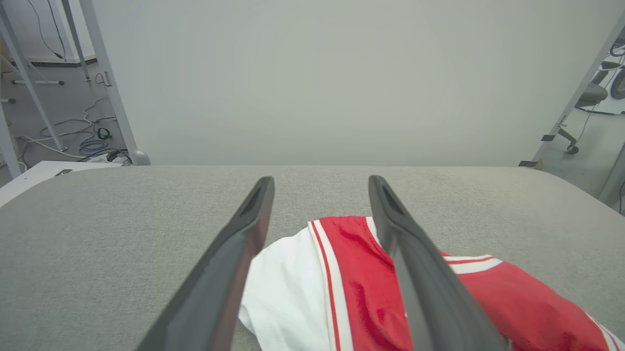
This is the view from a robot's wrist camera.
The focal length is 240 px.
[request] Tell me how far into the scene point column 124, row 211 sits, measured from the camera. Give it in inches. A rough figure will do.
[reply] 12 inches
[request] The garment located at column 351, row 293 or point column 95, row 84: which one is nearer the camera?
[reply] The garment located at column 351, row 293
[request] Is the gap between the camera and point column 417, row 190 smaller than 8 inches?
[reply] No
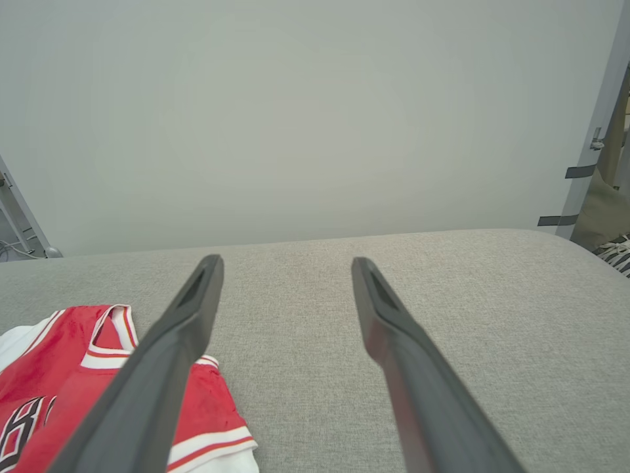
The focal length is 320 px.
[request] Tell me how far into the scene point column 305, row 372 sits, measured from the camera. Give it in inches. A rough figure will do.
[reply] 11 inches
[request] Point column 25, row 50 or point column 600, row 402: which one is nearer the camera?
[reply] Point column 600, row 402
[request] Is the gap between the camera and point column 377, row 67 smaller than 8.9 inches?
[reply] No
